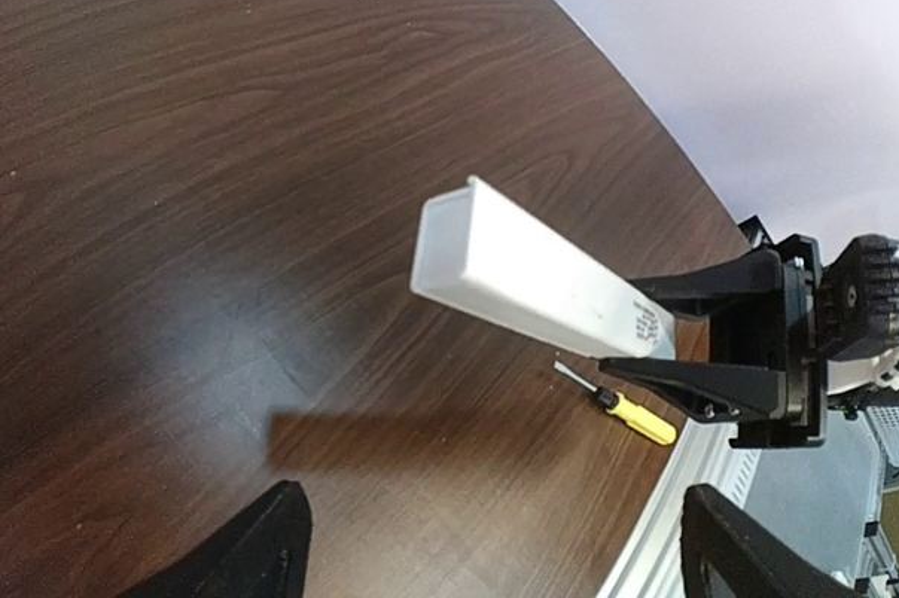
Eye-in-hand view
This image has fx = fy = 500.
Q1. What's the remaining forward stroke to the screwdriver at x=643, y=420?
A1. Roughly 0.24 metres.

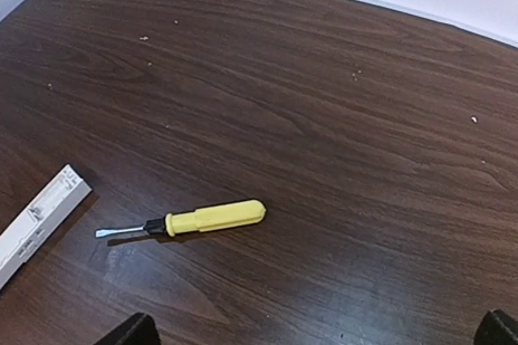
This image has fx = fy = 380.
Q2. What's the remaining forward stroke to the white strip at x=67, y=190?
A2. Roughly 0.19 metres.

